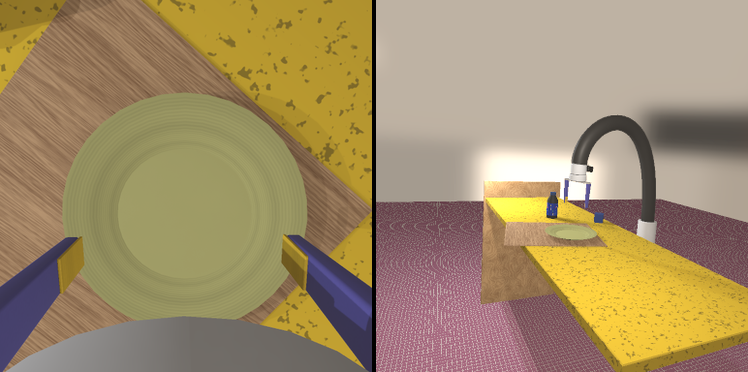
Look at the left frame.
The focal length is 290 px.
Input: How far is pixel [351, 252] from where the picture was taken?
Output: ~10.7 inches
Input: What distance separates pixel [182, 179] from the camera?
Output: ~10.0 inches
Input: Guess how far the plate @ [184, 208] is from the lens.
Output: ~10.2 inches
